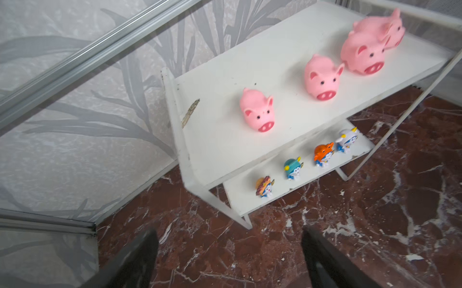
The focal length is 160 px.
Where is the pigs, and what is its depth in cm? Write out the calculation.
Position in the image: (259, 111)
Opposite edges: (256, 89), (258, 131)
Span in the image = √((258 - 256)² + (131 - 89)²) = 42 px
Real span ≈ 4.3 cm
Distance = focal length · real span / span in the image = 160 · 4.3 / 42 = 16.4 cm
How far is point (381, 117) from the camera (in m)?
0.493
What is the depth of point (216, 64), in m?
0.266
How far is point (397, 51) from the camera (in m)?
0.181
